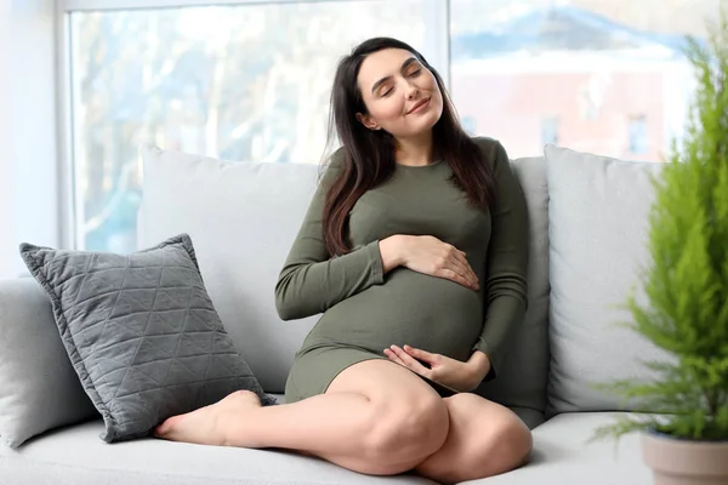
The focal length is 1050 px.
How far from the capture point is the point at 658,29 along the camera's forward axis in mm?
3033

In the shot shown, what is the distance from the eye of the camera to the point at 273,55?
3.33 metres

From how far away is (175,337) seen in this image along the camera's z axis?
2162 millimetres

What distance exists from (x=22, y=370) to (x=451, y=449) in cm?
85

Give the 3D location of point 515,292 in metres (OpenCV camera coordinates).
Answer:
(0.32, 0.11, 2.24)

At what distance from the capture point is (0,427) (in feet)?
6.66

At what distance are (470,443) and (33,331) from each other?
90 centimetres

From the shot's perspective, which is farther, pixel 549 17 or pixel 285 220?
pixel 549 17

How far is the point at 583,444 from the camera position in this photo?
1.91 m

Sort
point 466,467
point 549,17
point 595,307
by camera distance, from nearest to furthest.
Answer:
point 466,467 < point 595,307 < point 549,17

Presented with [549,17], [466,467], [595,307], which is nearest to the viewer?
[466,467]

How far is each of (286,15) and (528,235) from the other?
1341 mm

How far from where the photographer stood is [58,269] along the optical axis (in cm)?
213

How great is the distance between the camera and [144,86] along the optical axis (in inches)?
136

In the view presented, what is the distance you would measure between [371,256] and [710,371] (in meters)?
1.28

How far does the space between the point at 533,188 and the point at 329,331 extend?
58cm

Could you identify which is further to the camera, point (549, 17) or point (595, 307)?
point (549, 17)

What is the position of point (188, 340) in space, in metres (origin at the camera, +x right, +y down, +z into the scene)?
(-0.36, 0.20, 2.18)

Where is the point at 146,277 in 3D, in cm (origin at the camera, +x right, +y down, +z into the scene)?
(-46, 7, 221)

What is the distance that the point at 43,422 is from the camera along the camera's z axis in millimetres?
2053

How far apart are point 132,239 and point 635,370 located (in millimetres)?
1890

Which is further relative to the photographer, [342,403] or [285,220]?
[285,220]

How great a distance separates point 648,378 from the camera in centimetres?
215
